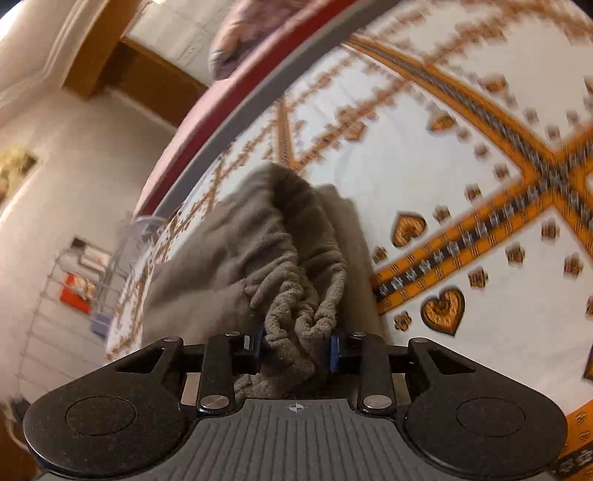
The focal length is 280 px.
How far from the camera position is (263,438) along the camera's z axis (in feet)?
0.151

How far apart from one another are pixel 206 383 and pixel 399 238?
0.115 meters

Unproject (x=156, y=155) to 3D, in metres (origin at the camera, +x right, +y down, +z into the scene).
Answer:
(-2.008, -1.484, 3.502)

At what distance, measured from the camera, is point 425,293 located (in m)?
0.114

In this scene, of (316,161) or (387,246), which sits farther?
(316,161)

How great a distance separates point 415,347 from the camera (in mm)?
79

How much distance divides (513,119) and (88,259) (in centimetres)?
298.1

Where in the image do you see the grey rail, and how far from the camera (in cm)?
[237,111], 91.7 cm

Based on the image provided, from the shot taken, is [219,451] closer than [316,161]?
Yes

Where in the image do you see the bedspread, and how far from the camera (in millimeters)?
(426,177), 140 millimeters

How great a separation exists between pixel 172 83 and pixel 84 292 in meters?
3.120

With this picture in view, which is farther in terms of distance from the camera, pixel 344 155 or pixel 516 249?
pixel 344 155

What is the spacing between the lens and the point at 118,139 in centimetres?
307.4

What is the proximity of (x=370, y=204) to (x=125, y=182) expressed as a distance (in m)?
3.609

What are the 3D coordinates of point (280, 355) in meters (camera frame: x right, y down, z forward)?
(-0.005, 0.039, 0.103)

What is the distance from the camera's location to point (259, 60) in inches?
32.19

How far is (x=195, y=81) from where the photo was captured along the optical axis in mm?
3073

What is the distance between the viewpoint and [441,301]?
4.20 inches

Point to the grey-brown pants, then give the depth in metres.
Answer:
(266, 251), 0.137 metres

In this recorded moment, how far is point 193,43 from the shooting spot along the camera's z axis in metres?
2.592
